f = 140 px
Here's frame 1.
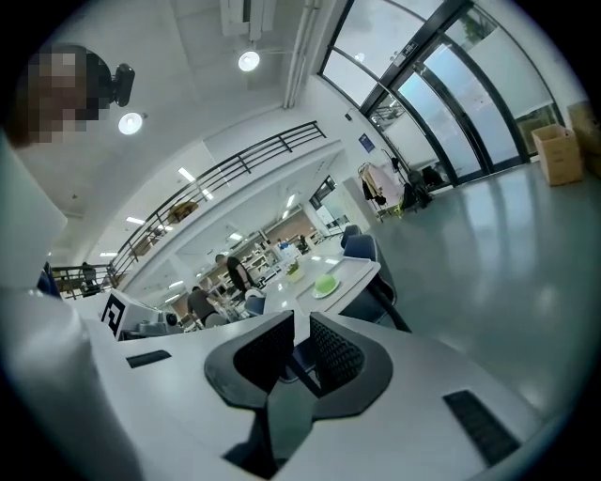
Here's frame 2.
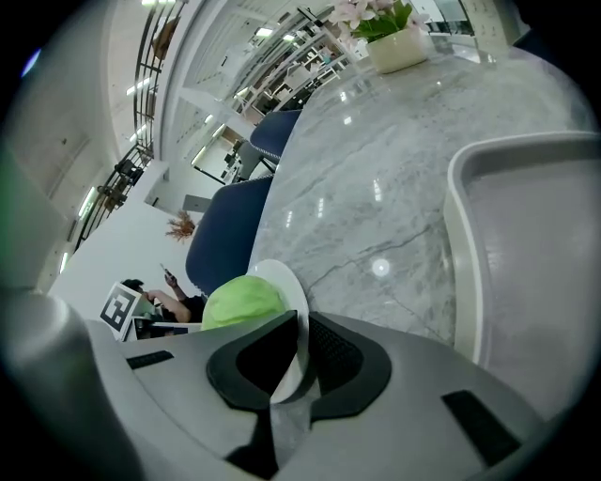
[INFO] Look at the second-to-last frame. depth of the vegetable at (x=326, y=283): 0.62m
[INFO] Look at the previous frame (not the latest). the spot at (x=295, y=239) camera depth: 7.28m
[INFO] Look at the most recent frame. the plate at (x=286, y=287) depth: 0.14m
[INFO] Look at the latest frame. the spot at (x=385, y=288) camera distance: 0.08m
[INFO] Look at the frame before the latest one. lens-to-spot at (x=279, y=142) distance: 3.46m
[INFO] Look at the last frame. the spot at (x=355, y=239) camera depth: 0.11m
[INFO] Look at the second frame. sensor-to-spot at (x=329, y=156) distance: 0.18m
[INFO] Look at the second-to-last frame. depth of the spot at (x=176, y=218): 3.06m
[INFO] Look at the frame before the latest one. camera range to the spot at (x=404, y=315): 0.97m
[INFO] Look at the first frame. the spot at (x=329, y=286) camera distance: 0.61m
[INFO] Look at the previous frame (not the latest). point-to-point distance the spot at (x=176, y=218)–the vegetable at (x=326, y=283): 4.32m
